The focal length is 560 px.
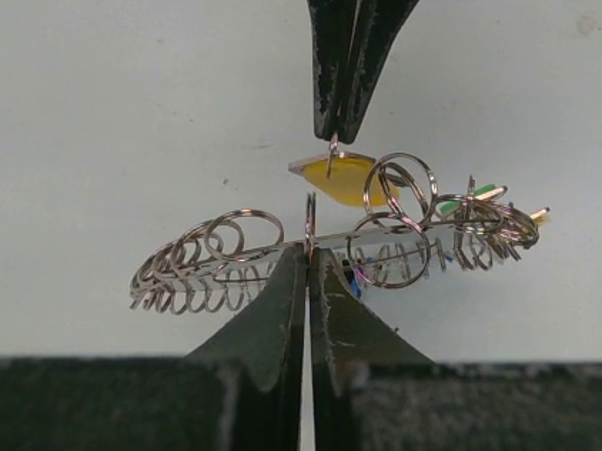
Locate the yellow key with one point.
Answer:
(345, 184)

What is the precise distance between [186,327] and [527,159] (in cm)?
25.1

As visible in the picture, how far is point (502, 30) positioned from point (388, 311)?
19.5cm

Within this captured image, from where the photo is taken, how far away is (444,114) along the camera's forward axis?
355 mm

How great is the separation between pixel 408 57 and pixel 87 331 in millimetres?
304

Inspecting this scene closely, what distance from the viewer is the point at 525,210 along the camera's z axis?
0.331 meters

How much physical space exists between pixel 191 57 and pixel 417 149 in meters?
0.192

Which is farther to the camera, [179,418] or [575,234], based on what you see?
[575,234]

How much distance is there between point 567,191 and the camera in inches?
12.77

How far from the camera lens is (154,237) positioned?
0.413 metres

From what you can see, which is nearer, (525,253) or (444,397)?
(444,397)

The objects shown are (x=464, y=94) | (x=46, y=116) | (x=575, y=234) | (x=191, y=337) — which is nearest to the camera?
(x=575, y=234)

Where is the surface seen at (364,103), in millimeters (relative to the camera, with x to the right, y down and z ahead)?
(16, -31, 140)

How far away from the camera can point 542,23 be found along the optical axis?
0.342 meters

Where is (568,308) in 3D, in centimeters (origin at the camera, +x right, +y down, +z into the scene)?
(15.2, 4.7, 31.6)

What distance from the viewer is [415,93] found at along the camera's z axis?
364 mm

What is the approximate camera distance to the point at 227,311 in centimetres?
38.6

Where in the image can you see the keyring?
(227, 256)

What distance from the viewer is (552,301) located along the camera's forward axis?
319mm
